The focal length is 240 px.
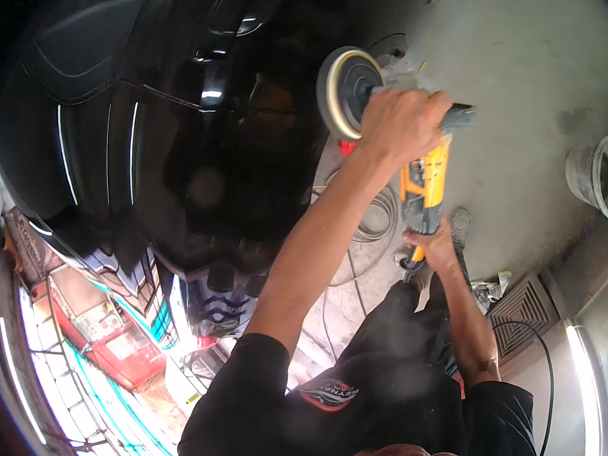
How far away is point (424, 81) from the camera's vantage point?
268 millimetres

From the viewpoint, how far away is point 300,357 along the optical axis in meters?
2.450

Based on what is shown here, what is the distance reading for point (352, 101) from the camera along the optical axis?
350 millimetres

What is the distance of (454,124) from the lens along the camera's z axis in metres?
0.213

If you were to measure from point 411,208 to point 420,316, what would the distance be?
37.9 cm

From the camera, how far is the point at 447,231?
38.8 cm

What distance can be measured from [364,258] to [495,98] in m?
1.187

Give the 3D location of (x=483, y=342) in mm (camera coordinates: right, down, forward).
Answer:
(308, 203, 284)

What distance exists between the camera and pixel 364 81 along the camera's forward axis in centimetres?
35.7

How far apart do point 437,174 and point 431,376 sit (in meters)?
0.468

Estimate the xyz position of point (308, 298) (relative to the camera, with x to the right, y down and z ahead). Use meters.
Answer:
(0.004, 0.090, 0.292)

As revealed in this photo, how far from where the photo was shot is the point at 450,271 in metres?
0.373

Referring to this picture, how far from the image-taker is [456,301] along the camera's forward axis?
1.161 feet

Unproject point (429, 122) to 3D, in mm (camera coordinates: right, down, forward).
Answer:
(127, -114, 202)

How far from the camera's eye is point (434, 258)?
1.269ft

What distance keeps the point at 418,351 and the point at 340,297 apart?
1.212 m

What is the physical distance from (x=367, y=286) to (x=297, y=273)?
51.78 inches
